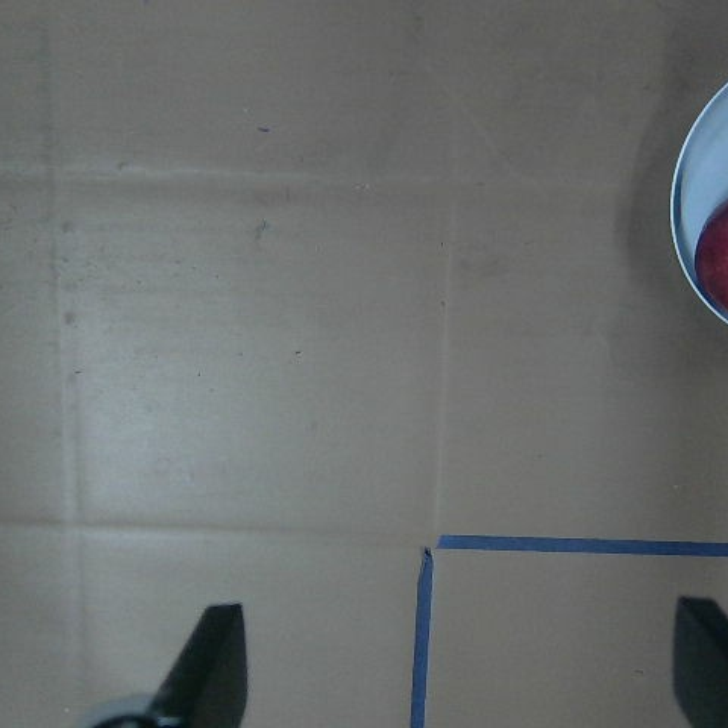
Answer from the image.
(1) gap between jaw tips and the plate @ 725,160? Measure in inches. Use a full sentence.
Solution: The straight-line distance between the gripper tips and the plate @ 725,160 is 15.3 in.
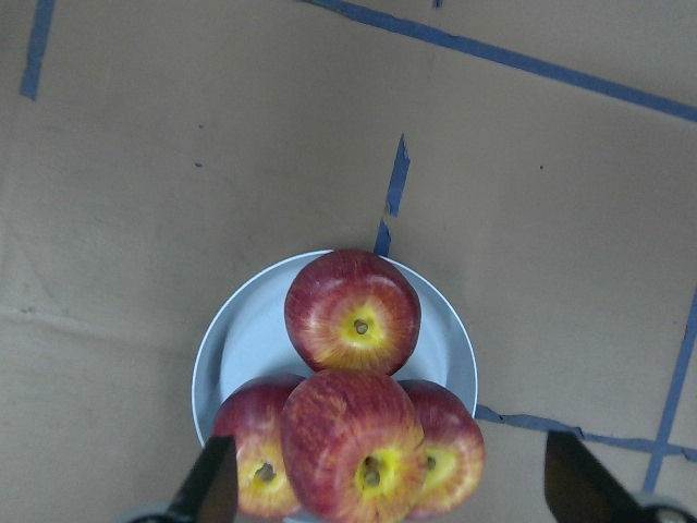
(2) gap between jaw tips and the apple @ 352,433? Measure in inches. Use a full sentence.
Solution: The straight-line distance between the gripper tips and the apple @ 352,433 is 2.2 in.
